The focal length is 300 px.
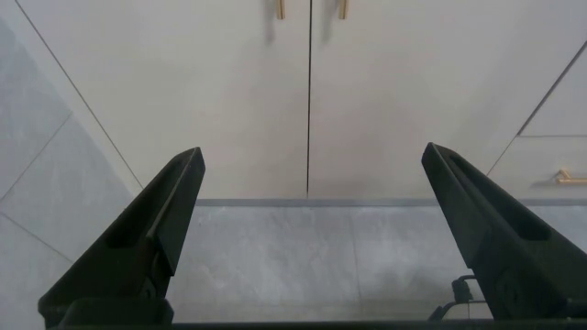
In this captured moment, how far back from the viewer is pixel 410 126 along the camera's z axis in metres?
0.54

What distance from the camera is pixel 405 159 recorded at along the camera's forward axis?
0.60 metres

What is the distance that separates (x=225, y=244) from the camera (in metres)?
0.73

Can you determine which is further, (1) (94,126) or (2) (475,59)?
(1) (94,126)

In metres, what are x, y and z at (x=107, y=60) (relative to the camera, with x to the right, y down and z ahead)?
(-0.265, -0.156, 0.431)

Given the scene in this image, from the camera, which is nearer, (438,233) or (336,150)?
(336,150)

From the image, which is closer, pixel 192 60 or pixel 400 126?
pixel 192 60

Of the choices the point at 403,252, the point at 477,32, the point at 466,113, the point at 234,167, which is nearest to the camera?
the point at 477,32

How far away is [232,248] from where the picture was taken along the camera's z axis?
0.72 m

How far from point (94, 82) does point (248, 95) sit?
9.27 inches

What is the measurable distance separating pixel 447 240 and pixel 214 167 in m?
0.59

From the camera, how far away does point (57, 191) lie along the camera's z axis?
0.49 metres

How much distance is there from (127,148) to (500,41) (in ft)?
2.11

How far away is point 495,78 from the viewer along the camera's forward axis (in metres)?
0.46

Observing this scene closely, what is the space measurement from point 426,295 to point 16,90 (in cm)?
82.3

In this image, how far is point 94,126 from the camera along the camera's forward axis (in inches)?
20.69

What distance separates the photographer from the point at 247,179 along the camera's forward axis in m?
0.65

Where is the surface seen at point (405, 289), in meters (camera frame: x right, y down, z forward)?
(0.258, 0.272, 0.661)

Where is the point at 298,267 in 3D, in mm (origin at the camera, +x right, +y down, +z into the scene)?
(19, 234, 698)

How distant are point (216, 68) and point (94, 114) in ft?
0.78

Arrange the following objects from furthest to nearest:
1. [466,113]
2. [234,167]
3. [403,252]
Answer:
[403,252] > [234,167] > [466,113]

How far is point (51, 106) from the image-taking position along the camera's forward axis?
1.546 feet

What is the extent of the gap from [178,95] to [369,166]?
15.22 inches
